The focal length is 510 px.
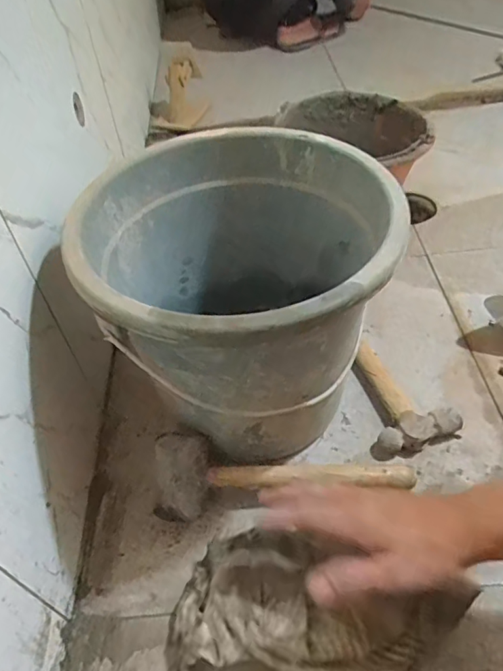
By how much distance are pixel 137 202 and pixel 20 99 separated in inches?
9.25

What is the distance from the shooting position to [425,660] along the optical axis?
45.8 centimetres

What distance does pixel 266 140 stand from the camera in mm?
575

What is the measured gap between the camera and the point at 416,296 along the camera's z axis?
780 mm

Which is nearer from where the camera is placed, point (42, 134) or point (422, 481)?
point (422, 481)

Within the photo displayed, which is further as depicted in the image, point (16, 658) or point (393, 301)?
point (393, 301)

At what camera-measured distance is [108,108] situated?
0.86m

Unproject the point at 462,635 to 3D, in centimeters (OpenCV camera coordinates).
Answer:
(19.6, 27.8, 47.3)

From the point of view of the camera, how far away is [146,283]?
619mm

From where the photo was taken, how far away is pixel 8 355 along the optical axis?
1.433ft

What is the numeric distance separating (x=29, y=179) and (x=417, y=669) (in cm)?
74.2

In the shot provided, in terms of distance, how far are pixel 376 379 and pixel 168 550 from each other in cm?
32.7

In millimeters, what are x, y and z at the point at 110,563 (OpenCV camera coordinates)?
(-150, 243, 543)

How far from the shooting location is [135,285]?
0.59m

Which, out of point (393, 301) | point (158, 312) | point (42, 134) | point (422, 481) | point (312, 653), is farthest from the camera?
point (393, 301)

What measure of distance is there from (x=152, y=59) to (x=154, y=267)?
3.568 feet

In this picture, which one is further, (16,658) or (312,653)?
(312,653)

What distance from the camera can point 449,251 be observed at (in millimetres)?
854

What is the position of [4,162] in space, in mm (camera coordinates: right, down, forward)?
(-336, -234, 693)

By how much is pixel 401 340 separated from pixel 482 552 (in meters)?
0.38

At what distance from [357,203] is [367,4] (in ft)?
5.41

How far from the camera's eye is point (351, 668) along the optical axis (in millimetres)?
452

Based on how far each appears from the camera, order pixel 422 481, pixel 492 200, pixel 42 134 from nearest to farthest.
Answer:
1. pixel 422 481
2. pixel 42 134
3. pixel 492 200
